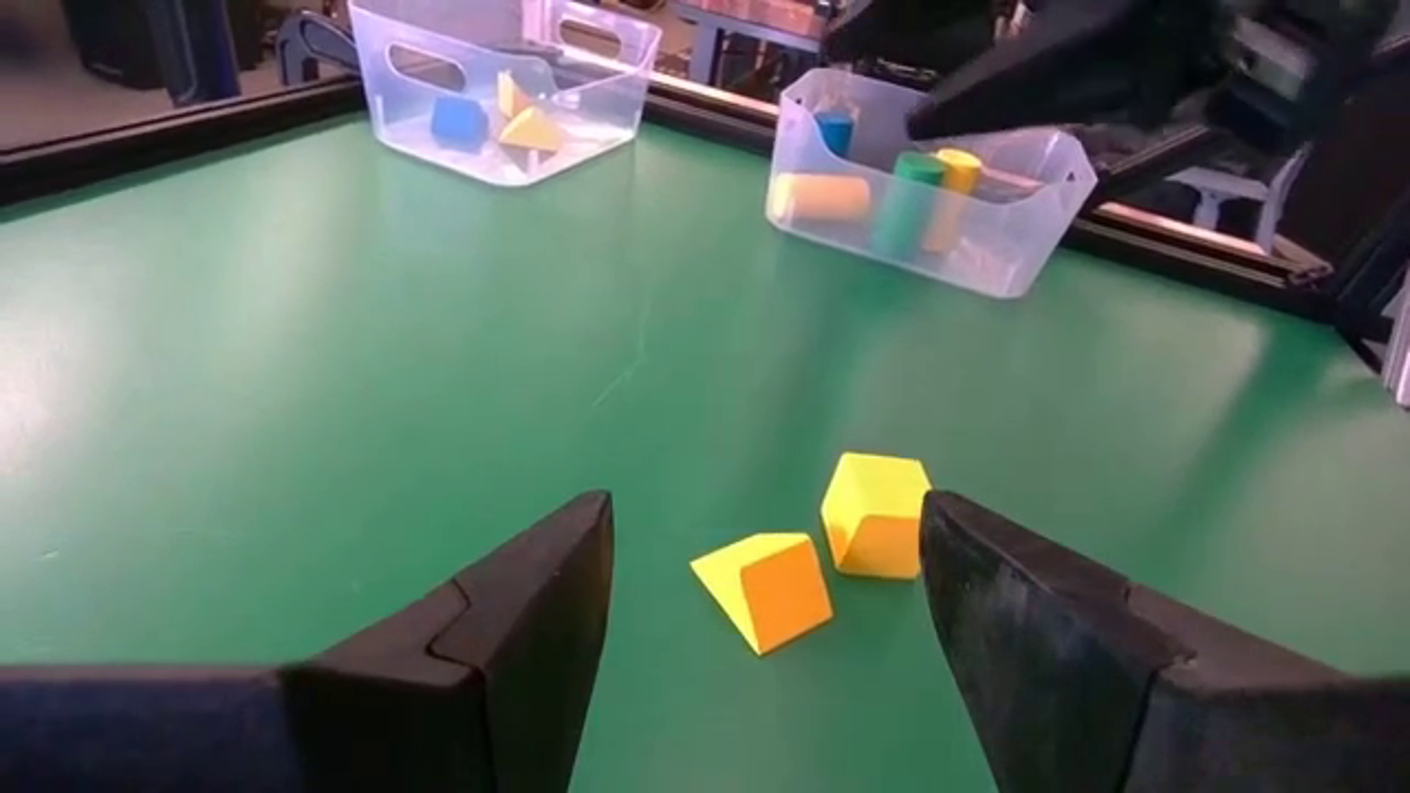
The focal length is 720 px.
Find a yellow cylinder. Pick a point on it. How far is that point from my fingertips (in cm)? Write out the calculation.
Where the fingertips would meet: at (777, 529), depth: about 11.0 cm
Yellow cylinder: at (809, 197), depth: about 46.2 cm
Ahead = object depth - fingertip depth = 46.2 - 11.0 = 35.2 cm
Right of the fingertips: about 5.4 cm
Down from the fingertips: about -15.3 cm
Total distance = sqrt(ahead^2 + right^2 + down^2) = sqrt(35.2^2 + 5.4^2 + (-15.3)^2) = 38.8 cm
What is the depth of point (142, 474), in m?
0.229
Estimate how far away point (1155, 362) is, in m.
0.426
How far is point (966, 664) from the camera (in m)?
0.091
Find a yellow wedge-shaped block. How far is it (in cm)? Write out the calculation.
Pixel: (761, 576)
Opposite edges: (745, 540), (793, 637)
Apparent span = sqrt((793 - 745)^2 + (637 - 540)^2) = 108 px
Real span: about 3.3 cm
Distance = focal length * real span / apparent span = 720 * 3.3 / 108 = 22.0 cm
